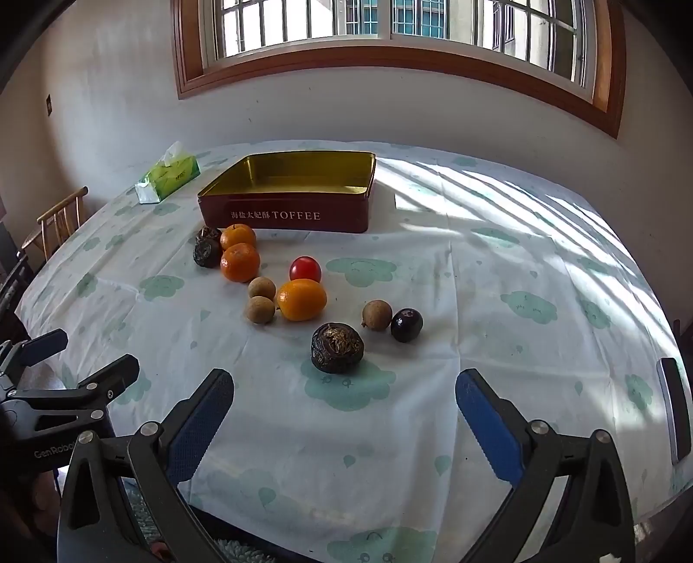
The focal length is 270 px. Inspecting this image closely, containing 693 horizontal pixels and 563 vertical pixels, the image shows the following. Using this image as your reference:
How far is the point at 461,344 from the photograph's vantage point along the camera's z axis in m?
0.206

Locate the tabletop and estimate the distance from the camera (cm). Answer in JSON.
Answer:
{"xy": [498, 269], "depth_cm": 27.1}

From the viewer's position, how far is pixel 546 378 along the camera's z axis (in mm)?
175

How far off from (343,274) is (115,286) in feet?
1.022

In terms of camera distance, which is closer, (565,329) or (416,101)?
(565,329)

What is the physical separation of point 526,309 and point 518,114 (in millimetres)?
665

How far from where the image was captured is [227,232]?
0.906 feet

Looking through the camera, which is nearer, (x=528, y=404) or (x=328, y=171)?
(x=528, y=404)

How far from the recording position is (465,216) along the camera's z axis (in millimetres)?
350

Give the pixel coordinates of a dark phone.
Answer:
(676,409)

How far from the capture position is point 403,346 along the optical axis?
0.207 m

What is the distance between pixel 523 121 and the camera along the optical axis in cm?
51.2

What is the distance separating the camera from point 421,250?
0.956 feet

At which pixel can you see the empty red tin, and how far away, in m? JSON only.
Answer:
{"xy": [286, 212], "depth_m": 0.309}

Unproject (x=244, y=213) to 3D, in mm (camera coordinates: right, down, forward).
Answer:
(-130, -104, 317)

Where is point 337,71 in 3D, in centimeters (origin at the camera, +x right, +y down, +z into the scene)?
(-2.2, -64.3, 57.2)

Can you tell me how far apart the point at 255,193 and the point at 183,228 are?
15.1 cm

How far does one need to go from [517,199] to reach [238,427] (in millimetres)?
553

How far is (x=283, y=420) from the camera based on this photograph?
167 millimetres

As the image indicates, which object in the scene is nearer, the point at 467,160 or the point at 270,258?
the point at 270,258
